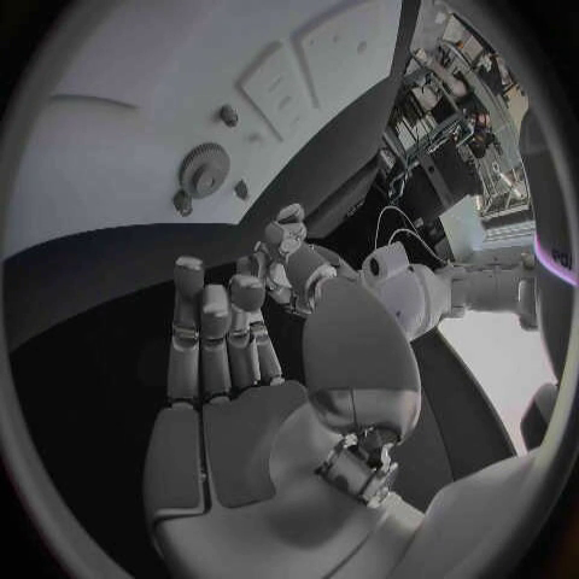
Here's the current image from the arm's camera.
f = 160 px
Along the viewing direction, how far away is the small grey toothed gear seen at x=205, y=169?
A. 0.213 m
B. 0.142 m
B
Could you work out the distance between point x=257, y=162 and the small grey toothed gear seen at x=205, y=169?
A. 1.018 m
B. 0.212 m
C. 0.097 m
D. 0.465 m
C
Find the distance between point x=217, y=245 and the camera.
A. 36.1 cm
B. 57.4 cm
A
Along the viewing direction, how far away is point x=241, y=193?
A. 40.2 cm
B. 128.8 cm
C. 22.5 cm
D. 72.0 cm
C
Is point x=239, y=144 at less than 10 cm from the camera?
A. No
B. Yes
A
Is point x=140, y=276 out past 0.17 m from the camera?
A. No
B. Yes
B
